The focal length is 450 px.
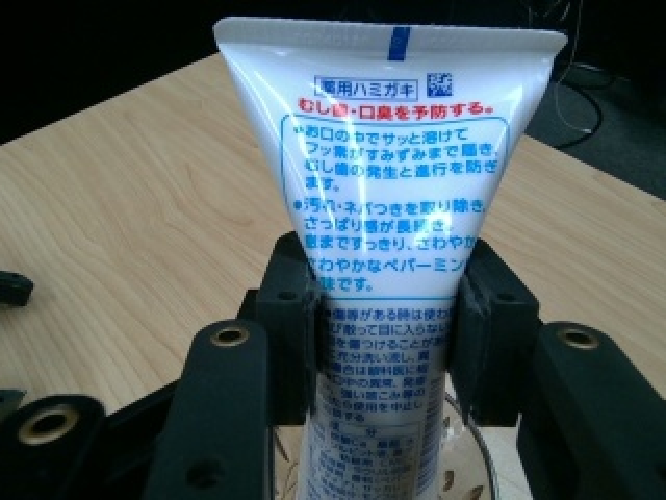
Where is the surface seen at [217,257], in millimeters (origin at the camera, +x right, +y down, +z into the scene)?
(-81, 5, 317)

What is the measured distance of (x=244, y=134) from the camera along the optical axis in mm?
409

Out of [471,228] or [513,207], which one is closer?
[471,228]

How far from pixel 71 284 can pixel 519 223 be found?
317 millimetres

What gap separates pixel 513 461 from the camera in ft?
0.73

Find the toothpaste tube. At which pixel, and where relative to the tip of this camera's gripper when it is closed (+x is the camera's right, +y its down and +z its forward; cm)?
(390, 169), offset (0.0, -2.3, -3.0)

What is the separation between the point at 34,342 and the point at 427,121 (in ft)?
0.97

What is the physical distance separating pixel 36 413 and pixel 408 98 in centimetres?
7.5

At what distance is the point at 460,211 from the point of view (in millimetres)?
83

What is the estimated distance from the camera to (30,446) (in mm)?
55

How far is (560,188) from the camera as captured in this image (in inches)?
13.66

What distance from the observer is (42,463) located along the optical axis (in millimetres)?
53

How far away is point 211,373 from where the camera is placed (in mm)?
64

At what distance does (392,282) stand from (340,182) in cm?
2.1

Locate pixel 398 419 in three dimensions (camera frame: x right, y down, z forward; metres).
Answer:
(0.013, 0.034, 0.091)

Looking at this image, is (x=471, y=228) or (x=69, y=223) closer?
(x=471, y=228)

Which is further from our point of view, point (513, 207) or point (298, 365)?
point (513, 207)

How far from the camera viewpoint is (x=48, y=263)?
32.2 centimetres
